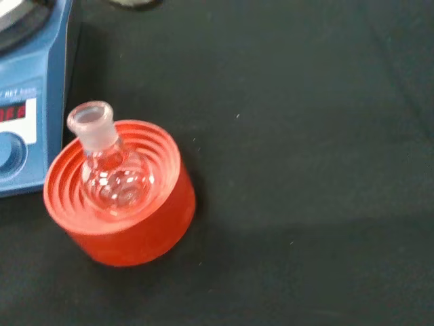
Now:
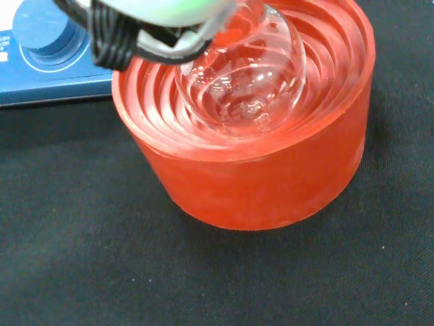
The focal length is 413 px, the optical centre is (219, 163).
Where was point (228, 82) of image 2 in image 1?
[111, 185]
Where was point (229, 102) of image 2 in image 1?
[113, 196]
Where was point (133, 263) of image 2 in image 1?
[65, 292]
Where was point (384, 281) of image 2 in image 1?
[199, 281]
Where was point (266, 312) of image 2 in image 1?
[140, 306]
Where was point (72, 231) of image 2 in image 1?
[26, 280]
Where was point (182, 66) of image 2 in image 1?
[83, 178]
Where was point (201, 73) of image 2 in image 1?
[94, 182]
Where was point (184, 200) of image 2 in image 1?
[92, 252]
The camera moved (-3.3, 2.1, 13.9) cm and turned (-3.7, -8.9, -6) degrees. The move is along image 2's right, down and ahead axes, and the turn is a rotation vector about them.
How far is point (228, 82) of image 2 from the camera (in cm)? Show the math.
In image 1: (111, 185)
Lens distortion: small
Without the rotation = (111, 185) rotated by (3.7, 8.9, 6) degrees = (177, 150)
Shift in y = 150 - 82 = 68 px
Pixels from centre = 150 - 163 = -13 px
Depth = (focal length · move down - pixels from centre · move ahead) / shift = (413 · 2.1 - (-13) · 13.9) / 68 = (867.3 - (-180.7)) / 68 = 1048 / 68 = 15.4 cm
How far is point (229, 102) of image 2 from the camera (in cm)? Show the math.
In image 1: (113, 196)
Lens distortion: small
Without the rotation = (113, 196) rotated by (3.7, 8.9, 6) degrees = (178, 161)
Shift in y = 161 - 102 = 59 px
Pixels from centre = 161 - 163 = -2 px
Depth = (focal length · move down - pixels from centre · move ahead) / shift = (413 · 2.1 - (-2) · 13.9) / 59 = (867.3 - (-27.8)) / 59 = 895.1 / 59 = 15.2 cm
